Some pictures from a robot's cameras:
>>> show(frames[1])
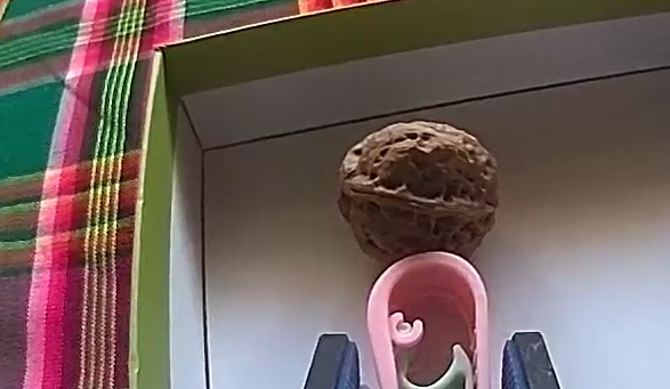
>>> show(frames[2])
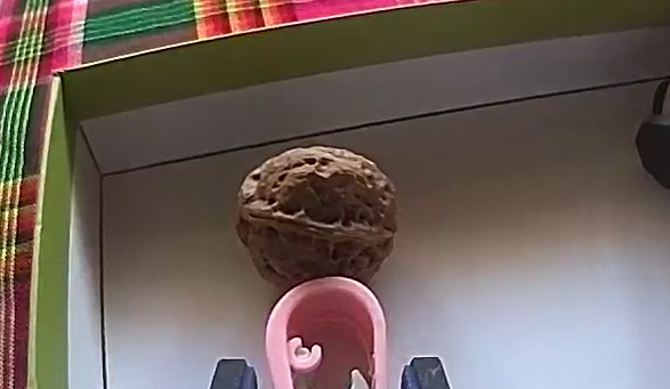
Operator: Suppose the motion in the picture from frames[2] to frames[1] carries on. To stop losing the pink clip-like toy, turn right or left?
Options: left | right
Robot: right
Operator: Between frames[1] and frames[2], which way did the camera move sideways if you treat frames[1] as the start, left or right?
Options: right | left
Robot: right
